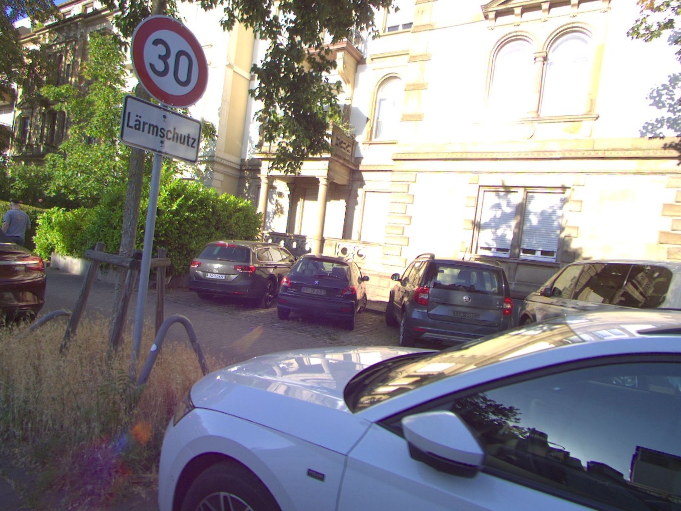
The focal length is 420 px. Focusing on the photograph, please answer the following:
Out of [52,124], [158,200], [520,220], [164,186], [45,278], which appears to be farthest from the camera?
[52,124]

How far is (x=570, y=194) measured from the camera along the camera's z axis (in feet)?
36.0

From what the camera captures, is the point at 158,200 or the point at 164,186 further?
the point at 164,186

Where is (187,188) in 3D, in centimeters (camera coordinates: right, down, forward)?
(-401, -167, 1094)

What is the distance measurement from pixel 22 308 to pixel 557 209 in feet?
38.0

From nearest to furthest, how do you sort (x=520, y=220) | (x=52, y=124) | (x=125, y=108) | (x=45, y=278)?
(x=125, y=108) → (x=45, y=278) → (x=520, y=220) → (x=52, y=124)

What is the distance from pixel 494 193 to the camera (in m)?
12.0

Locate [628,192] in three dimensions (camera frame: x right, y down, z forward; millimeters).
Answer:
(6894, -1445, 10326)

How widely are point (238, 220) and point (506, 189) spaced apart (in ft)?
25.1

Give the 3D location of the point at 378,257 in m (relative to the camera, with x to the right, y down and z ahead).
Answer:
(1.22, 0.05, 13.51)

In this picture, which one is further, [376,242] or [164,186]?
[376,242]

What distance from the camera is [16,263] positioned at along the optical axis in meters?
5.18

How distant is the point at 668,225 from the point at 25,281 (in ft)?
40.8

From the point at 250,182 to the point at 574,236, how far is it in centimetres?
1262

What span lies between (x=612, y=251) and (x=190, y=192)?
10.6 m

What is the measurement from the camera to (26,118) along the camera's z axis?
28993 mm

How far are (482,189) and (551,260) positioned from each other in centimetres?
261

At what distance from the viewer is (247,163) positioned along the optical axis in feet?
60.4

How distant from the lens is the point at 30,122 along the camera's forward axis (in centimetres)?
2856

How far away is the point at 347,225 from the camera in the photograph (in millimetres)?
15786

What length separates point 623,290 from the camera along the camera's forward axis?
5744mm

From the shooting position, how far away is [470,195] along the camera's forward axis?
12.1 m

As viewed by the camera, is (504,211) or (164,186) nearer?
(164,186)
